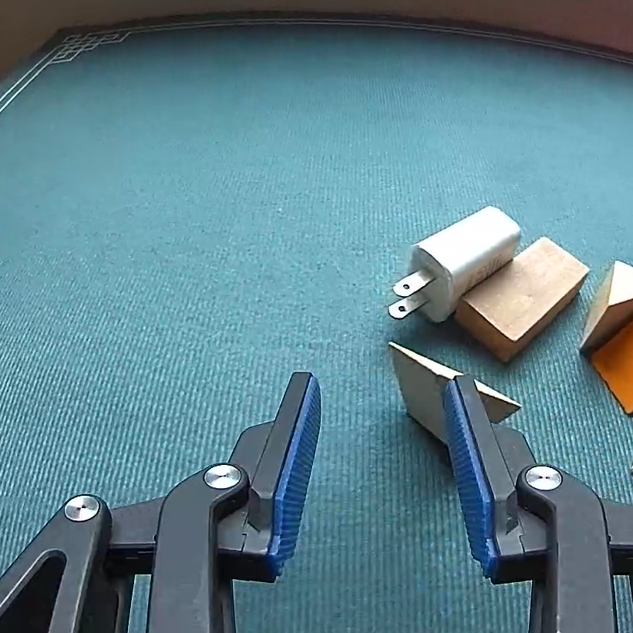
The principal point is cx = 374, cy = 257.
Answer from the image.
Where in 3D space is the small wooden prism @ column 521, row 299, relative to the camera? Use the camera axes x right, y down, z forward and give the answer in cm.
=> (5.5, 1.4, 17.8)
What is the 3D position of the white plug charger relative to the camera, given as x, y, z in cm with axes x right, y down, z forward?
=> (2.8, -0.2, 16.8)
